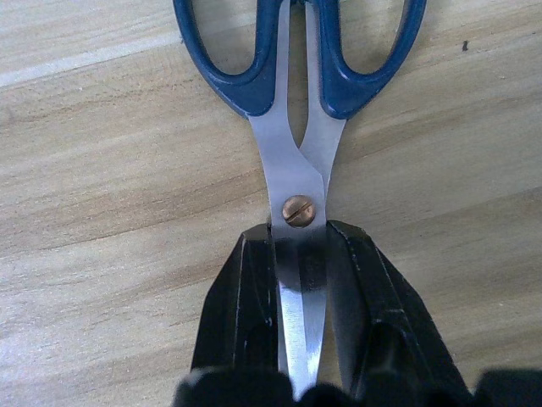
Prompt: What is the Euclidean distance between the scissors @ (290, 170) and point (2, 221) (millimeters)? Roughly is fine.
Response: About 99 millimeters

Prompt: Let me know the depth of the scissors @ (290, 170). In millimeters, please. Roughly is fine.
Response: About 99 millimeters

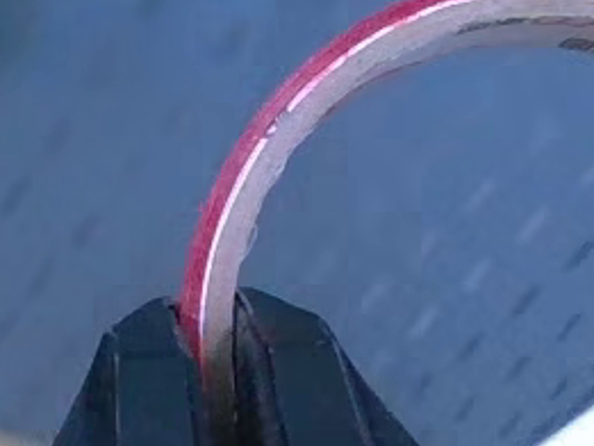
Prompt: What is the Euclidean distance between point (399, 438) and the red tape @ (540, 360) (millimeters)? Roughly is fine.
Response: About 313 millimeters

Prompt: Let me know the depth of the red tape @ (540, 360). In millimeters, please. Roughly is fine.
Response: About 375 millimeters

